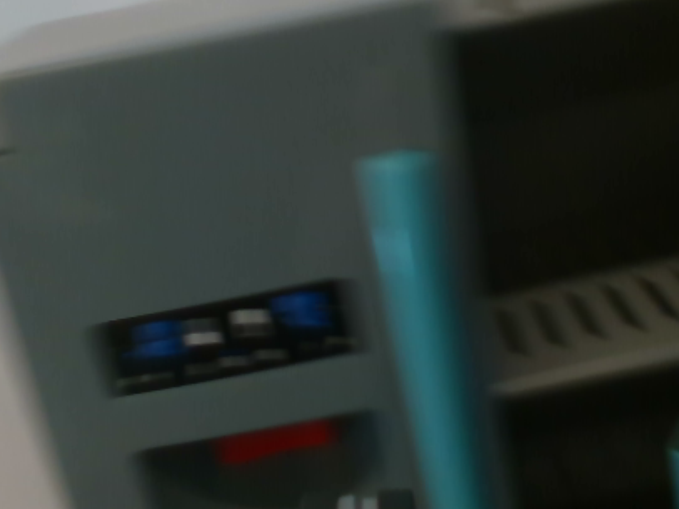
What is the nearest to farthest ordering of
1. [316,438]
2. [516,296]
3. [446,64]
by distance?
[446,64] → [316,438] → [516,296]

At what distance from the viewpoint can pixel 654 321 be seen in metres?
0.477

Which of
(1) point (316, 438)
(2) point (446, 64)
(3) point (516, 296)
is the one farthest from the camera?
(3) point (516, 296)

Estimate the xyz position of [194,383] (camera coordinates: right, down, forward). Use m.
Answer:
(-0.052, 0.046, 0.368)

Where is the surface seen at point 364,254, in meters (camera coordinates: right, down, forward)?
(0.009, 0.000, 0.349)

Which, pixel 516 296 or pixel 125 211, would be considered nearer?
pixel 125 211

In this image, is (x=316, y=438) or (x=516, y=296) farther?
(x=516, y=296)

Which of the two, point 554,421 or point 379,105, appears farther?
point 554,421

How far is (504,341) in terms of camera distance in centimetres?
48.2

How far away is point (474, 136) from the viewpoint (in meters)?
0.516

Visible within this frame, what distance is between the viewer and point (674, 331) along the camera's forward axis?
0.466 m

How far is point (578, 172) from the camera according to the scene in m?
0.535

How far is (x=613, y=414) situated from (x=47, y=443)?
0.830 ft

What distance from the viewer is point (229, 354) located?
365 mm

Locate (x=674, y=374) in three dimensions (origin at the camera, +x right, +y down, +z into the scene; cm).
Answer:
(15.3, 5.5, 46.5)

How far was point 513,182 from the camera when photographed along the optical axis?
526mm

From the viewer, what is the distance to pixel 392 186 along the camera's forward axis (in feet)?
1.089

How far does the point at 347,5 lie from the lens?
32.6 centimetres

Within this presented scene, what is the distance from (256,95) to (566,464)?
0.254 meters

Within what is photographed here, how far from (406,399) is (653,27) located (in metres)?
0.252

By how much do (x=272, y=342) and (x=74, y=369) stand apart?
71mm

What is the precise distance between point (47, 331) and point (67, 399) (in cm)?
2.7

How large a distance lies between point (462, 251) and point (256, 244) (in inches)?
2.79
